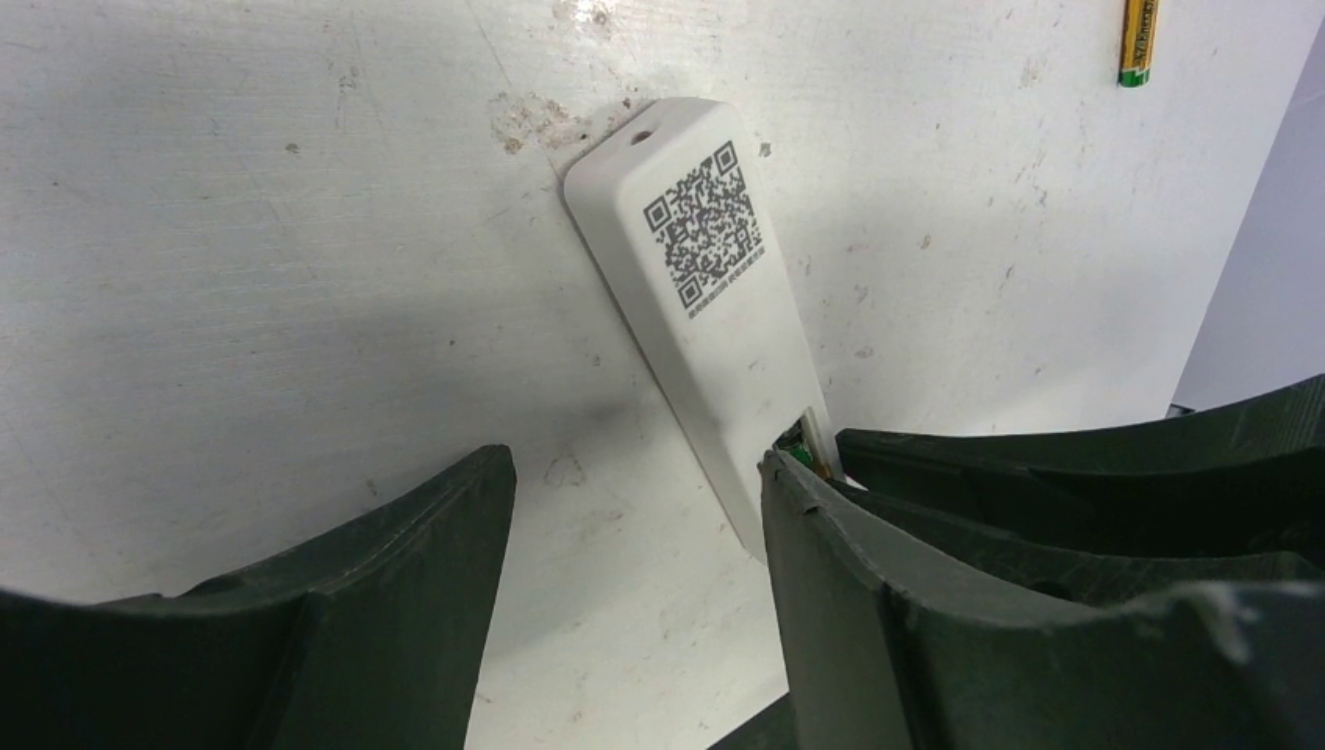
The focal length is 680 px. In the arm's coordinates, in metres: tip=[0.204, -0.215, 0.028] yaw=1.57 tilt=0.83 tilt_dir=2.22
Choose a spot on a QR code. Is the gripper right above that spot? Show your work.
QR code: at (702, 211)
Spot straight below the gripper: (581, 425)
Offset right in the picture ≈ 0.019 m
Offset up in the picture ≈ 0.051 m
Picture right, in the arm's axes = (cos(yaw), sin(yaw)) = (cos(1.57), sin(1.57)) = (0.001, 1.000)
Picture up, in the arm's axes = (-sin(yaw), cos(yaw)) = (-1.000, 0.001)
Move = offset right × picture right + offset up × picture up = 0.019 × (0.001, 1.000) + 0.051 × (-1.000, 0.001) = (-0.051, 0.019) m
Goal = tip + move = (0.204, -0.215) + (-0.051, 0.019) = (0.153, -0.196) m
Distance to move = √((-0.051)² + 0.019²) = 0.054 m
Lined up (within 0.02 m)? 0.054 ≥ 0.02, so no
